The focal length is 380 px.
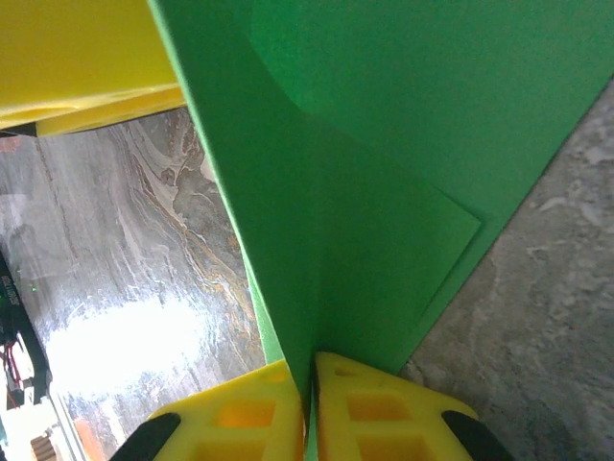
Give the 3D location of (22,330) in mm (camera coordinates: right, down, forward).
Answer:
(-275, 96, 357)

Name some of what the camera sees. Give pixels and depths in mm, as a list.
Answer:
- green paper (384, 145): 71 mm

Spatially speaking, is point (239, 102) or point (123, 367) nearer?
point (239, 102)

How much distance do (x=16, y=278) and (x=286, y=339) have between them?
0.415 metres

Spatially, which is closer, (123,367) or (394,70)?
(394,70)

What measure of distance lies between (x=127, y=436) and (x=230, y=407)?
187 millimetres

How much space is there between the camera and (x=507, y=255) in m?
0.062

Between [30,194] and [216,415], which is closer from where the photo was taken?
[216,415]

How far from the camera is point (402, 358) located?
78 millimetres

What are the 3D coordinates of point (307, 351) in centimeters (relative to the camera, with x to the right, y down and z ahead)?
(0.0, 2.7, 8.4)

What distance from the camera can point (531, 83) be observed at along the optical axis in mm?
55

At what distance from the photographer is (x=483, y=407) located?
0.069 meters

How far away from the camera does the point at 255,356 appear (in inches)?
4.52

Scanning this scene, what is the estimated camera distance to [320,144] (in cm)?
7.8

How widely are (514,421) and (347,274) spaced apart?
4.0cm

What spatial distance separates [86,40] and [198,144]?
0.223ft

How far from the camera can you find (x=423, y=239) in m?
0.070

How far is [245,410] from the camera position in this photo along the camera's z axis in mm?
72
